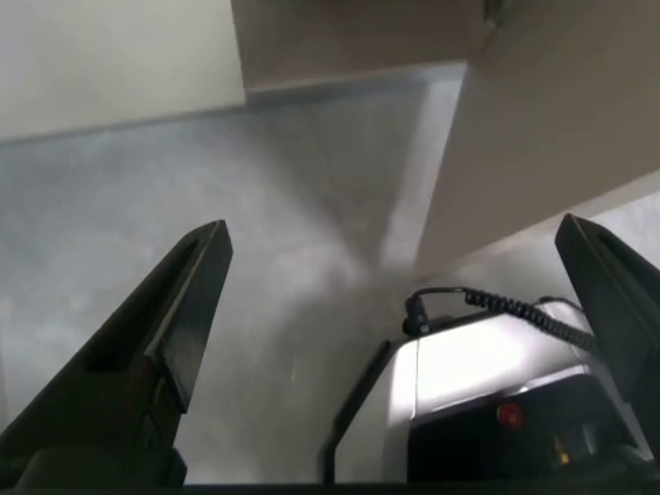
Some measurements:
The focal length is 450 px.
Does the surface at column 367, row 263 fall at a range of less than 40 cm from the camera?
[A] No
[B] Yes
A
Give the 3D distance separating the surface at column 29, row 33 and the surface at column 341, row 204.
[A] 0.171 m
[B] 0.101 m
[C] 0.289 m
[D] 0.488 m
D
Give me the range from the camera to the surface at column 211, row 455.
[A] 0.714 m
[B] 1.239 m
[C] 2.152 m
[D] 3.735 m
A
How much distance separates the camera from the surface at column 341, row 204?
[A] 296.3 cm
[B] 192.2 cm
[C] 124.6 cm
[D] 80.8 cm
D
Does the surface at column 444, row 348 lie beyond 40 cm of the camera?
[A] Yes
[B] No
A
